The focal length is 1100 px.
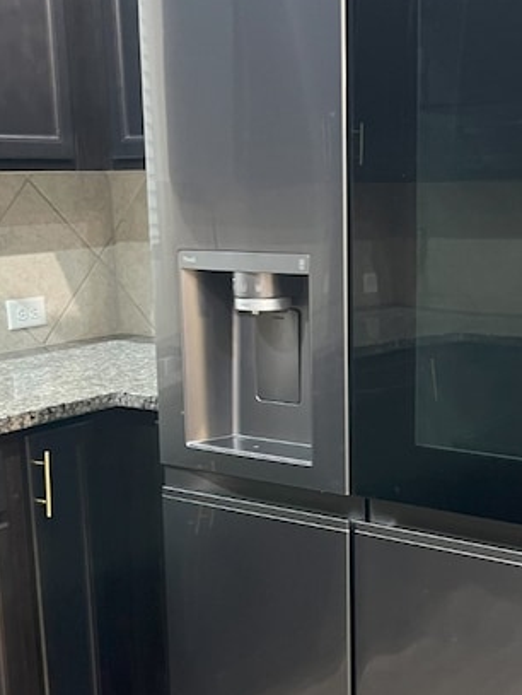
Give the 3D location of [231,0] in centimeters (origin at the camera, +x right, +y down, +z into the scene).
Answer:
(-4, -53, 172)

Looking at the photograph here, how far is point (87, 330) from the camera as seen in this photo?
9.98ft

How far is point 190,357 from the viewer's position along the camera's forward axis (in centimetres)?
187

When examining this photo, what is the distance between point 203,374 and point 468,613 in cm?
61

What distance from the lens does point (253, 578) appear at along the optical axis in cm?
187

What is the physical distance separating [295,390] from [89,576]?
2.59 ft

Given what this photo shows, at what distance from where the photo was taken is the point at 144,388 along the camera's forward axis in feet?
7.74

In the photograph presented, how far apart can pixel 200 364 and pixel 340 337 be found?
0.31 meters

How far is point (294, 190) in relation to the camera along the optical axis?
1.69 m

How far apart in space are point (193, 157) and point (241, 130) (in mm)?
108

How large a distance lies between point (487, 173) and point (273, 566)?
75cm

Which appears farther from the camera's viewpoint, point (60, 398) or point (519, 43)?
point (60, 398)

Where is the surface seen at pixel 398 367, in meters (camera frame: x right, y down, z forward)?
(0.20, 0.03, 1.63)

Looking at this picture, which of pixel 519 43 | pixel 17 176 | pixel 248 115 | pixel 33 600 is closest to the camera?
pixel 519 43

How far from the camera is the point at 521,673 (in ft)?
5.11

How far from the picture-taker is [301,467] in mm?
1762

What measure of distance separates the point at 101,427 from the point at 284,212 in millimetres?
808

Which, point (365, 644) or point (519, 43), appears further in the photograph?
point (365, 644)

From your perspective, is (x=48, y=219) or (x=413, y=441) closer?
(x=413, y=441)

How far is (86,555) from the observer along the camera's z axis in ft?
7.66

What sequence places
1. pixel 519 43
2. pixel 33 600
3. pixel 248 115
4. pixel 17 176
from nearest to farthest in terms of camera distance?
pixel 519 43 → pixel 248 115 → pixel 33 600 → pixel 17 176

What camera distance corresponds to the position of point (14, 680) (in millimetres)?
2223

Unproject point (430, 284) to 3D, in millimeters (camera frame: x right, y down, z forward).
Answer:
(245, -91, 1578)
